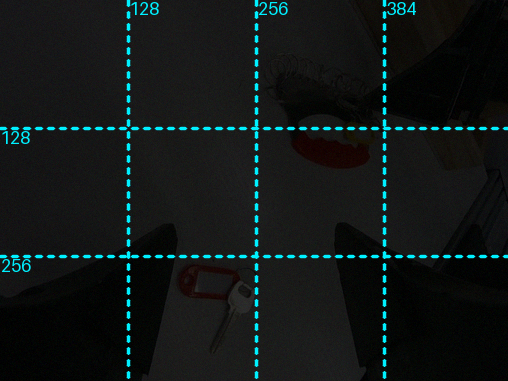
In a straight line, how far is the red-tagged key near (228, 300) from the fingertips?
3.8in
